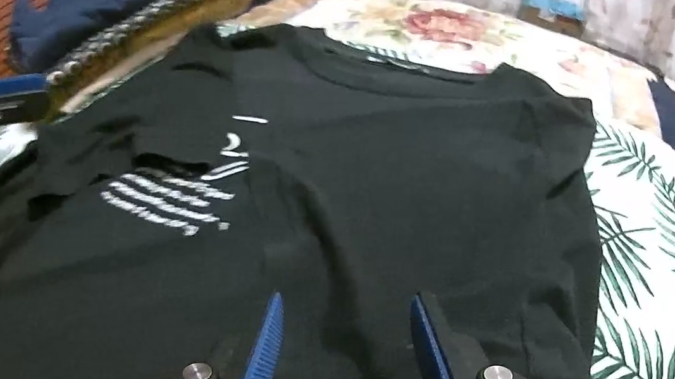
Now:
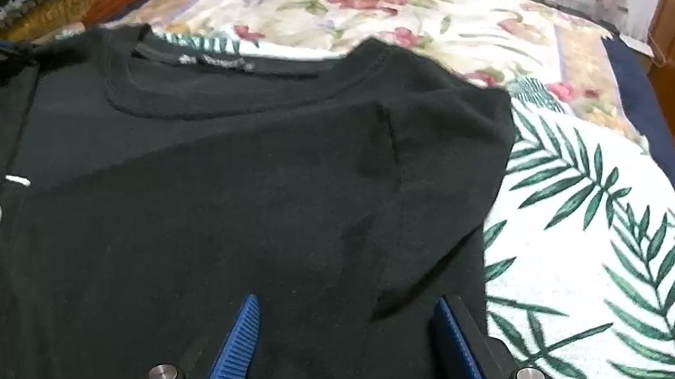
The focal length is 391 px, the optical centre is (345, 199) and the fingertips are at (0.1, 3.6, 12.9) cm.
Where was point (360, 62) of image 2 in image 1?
[500, 78]
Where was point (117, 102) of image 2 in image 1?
[334, 79]
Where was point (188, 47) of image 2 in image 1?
[367, 51]
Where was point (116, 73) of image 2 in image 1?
[319, 60]
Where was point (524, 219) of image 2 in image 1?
[602, 172]
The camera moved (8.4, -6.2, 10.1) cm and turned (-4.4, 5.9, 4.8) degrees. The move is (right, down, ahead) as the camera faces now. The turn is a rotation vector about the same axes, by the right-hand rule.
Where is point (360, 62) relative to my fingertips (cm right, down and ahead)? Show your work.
Same point in image 1: (500, 78)
Lens distortion: too large to triangulate
Estimated depth ~ 19.8 cm
Right of the camera ~ 0.8 cm
Down from the camera ~ -7.3 cm
From the fingertips = (right, down, depth) - fingertips = (0.8, -7.3, 19.8) - (0.1, 3.6, 12.9) = (0.7, -10.9, 6.9) cm
Between the fingers? no
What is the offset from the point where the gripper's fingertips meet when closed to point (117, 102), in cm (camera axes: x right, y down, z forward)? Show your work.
Same point in image 1: (334, 79)
Lens distortion: too large to triangulate
Estimated depth ~ 18.9 cm
Right of the camera ~ -12.8 cm
Down from the camera ~ -5.5 cm
From the fingertips = (right, down, depth) - fingertips = (-12.8, -5.5, 18.9) - (0.1, 3.6, 12.9) = (-12.9, -9.1, 6.0) cm
Between the fingers? no
